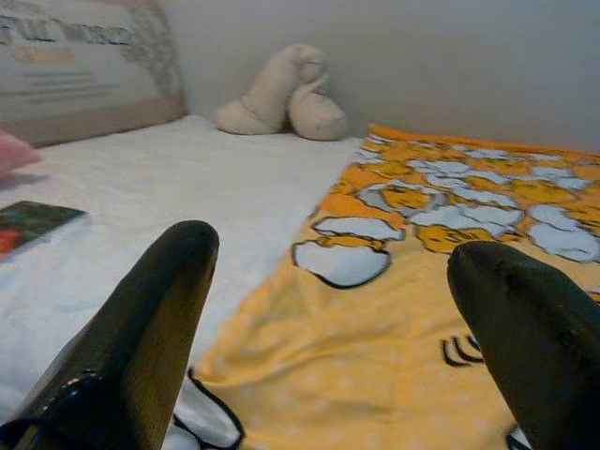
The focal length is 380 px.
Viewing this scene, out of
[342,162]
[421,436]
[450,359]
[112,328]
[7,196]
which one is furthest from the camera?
[342,162]

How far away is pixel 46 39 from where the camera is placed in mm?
990

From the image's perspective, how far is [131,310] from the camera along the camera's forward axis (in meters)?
0.064

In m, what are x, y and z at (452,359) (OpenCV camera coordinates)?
(0.140, 0.126, 0.348)

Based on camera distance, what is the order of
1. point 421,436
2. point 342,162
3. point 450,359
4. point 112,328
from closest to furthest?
point 112,328 → point 421,436 → point 450,359 → point 342,162

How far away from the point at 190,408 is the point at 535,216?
2.174 ft

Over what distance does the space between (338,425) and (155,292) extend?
267 millimetres

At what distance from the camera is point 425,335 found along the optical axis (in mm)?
378

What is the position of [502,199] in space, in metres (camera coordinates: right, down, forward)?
(0.415, -0.048, 0.770)

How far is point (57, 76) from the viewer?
100.6 centimetres

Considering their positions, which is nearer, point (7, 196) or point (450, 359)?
point (450, 359)

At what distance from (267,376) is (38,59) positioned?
106.2 cm

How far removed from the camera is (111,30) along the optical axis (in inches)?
47.02

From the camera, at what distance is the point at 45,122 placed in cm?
97.6

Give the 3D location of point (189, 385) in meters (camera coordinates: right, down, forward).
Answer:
(-0.092, 0.136, 0.316)

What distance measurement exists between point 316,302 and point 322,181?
19.24 inches

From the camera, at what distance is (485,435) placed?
0.276m

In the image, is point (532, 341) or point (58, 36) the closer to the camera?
point (532, 341)

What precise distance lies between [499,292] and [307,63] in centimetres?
127.0

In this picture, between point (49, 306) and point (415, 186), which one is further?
point (415, 186)

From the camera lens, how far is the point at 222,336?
0.341 m

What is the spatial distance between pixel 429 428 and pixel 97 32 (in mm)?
1331

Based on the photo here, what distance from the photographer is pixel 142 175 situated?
32.58 inches
